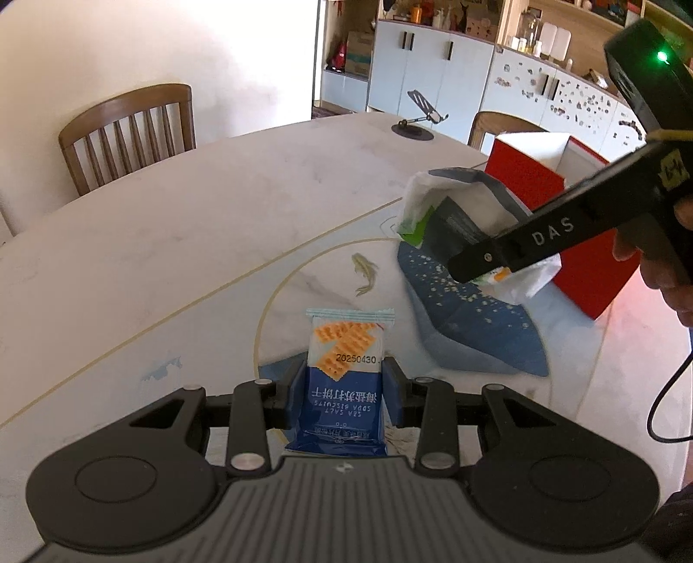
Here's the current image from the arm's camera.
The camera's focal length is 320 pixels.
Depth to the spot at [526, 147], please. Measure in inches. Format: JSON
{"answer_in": 14}
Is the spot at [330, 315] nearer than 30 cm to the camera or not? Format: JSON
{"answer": true}
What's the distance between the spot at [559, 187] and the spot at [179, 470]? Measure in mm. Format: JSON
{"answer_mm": 359}
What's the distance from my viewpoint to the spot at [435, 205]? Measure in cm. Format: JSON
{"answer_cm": 19}
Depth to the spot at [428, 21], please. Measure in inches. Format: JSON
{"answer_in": 72}
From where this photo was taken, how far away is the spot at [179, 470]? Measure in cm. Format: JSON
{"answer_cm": 5}
